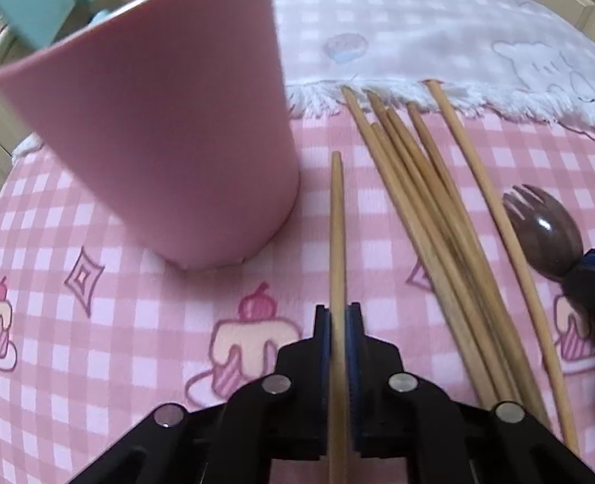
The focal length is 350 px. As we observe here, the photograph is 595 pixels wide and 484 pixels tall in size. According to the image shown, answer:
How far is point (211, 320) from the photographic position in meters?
0.133

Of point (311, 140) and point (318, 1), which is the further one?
point (318, 1)

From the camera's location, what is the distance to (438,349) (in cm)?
12.1

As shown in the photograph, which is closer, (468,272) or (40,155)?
(468,272)

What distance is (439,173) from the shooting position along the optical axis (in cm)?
14.8

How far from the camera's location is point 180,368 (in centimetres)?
12.6

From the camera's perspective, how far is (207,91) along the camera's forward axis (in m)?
0.069

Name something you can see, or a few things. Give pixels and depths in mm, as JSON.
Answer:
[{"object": "pink cup", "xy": [174, 122], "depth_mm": 70}, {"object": "single wooden chopstick", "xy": [337, 240], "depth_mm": 141}]

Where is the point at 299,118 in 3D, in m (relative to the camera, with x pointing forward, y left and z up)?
(0.168, 0.000, 0.063)

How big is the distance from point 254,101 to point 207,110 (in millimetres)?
16

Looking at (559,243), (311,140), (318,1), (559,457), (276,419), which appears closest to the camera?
(559,457)

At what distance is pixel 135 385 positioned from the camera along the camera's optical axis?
12.4 cm

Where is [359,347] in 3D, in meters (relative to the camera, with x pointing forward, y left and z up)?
(0.097, -0.018, -0.031)

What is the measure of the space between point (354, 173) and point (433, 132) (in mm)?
49

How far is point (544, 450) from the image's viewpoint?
4.9cm

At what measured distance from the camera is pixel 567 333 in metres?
0.115

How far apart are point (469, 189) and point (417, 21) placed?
14.0 cm

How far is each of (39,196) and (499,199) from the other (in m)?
0.252
